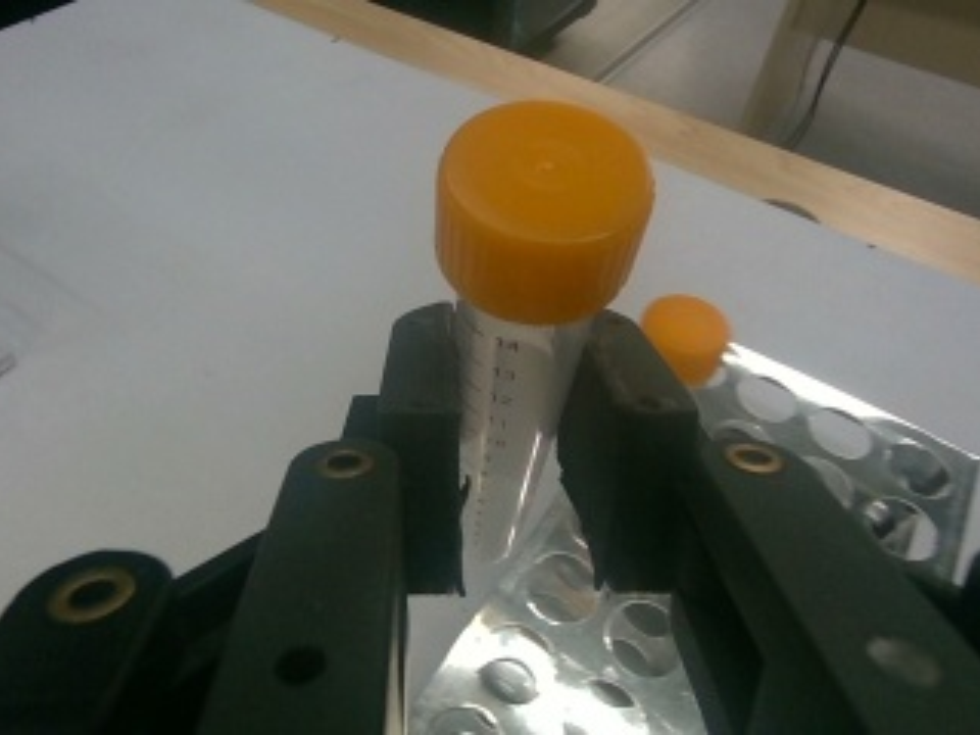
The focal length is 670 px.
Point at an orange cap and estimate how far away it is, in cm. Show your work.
Location: (684, 326)
Endpoints: (655, 300), (718, 362)
Size in pixels = sqrt((718 - 655)**2 + (362 - 300)**2) = 88 px
Real size ~ 2.1 cm
Depth = focal length * real size / size in pixels = 670 * 2.1 / 88 = 16.0 cm
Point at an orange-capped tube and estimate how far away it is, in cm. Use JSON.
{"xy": [546, 173], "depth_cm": 5.6}
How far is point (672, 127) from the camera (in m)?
0.49
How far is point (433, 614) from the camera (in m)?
0.24
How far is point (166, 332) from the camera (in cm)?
31.7
